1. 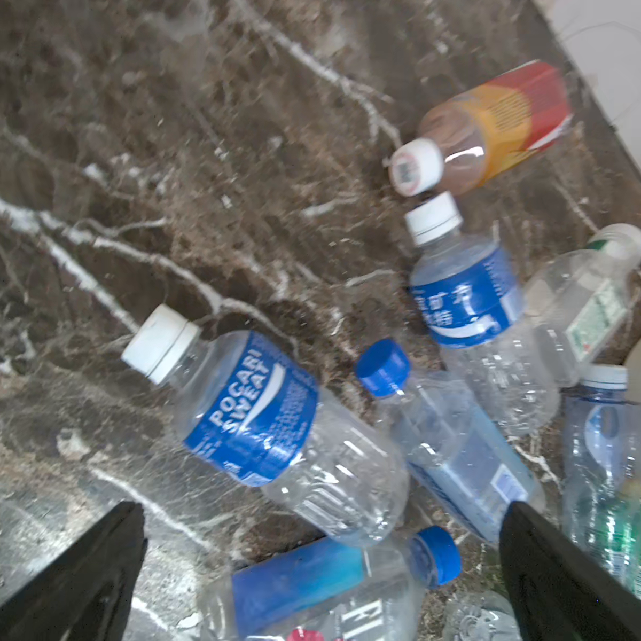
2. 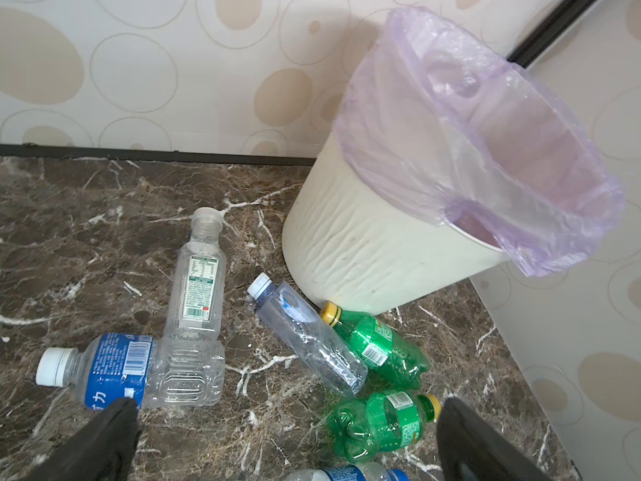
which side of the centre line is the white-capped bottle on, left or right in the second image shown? left
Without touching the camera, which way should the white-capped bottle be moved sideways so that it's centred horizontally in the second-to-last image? left
